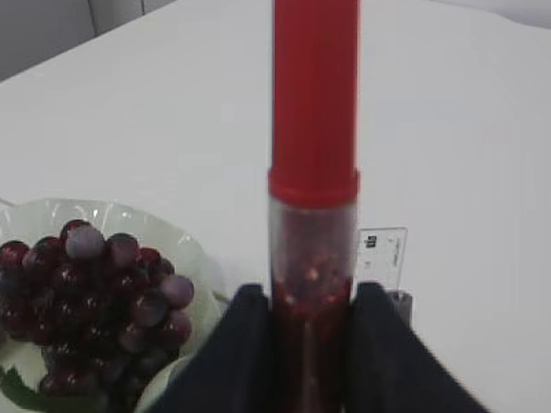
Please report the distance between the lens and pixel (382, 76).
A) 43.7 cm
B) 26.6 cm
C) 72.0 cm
C
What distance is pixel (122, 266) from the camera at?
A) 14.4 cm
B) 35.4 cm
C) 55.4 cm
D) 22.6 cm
B
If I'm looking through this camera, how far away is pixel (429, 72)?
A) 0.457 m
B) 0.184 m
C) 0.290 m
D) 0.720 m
D
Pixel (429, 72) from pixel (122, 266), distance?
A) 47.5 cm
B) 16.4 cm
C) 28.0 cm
A
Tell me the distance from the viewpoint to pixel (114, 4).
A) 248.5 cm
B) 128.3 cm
B
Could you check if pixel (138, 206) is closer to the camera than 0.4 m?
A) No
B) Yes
A
